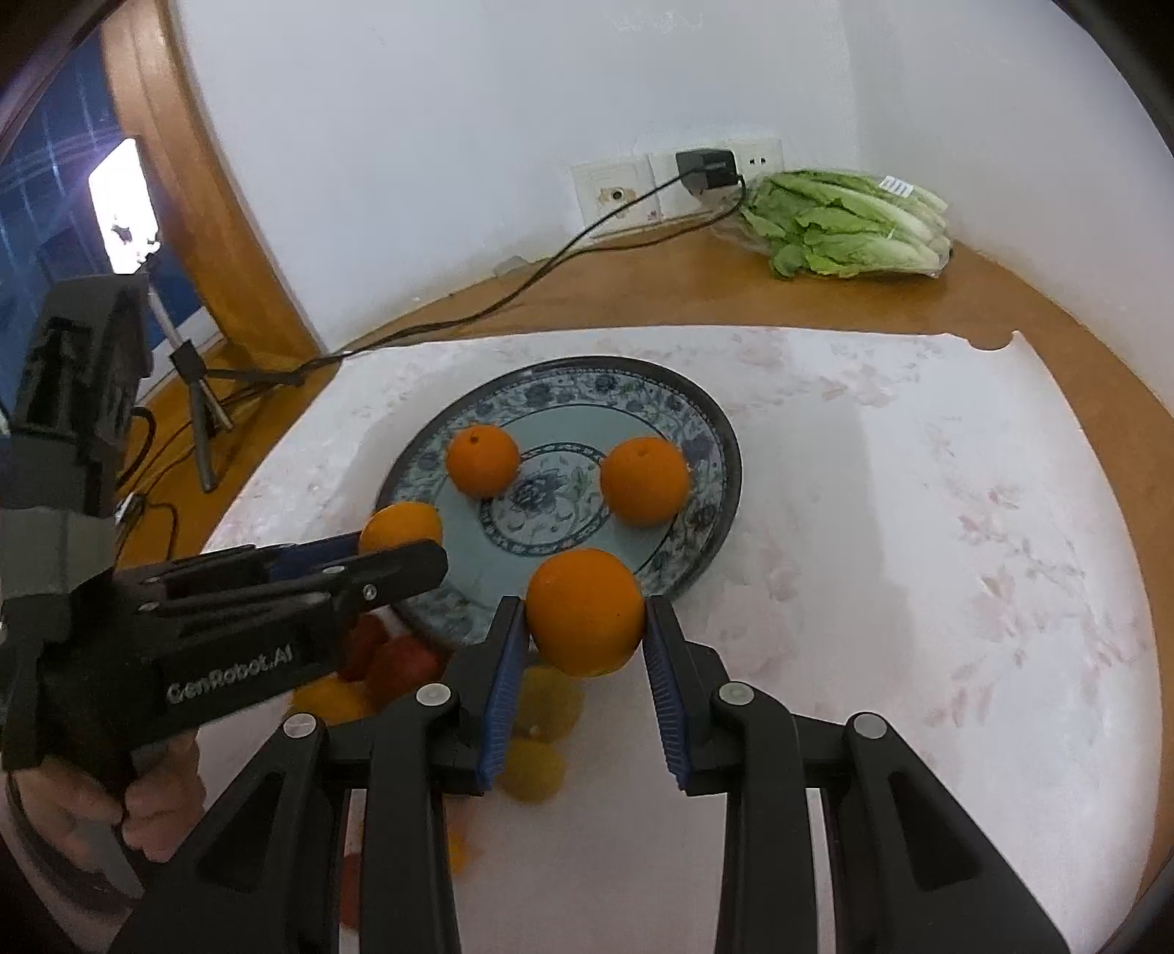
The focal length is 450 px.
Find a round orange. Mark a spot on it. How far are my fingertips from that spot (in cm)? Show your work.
Where the fingertips would meet: at (591, 618), depth ≈ 12.9 cm
Round orange: at (585, 604), depth ≈ 10.6 cm
Forward = object depth - fingertip depth = 10.6 - 12.9 = -2.3 cm
Right of the fingertips ≈ -0.2 cm
Down from the fingertips ≈ -1.0 cm
Distance = √(forward² + right² + down²) = √((-2.3)² + (-0.2)² + (-1.0)²) = 2.5 cm
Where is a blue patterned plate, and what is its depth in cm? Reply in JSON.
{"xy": [564, 412], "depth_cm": 24.8}
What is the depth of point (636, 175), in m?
0.407
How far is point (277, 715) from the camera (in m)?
0.167
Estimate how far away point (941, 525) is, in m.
0.153
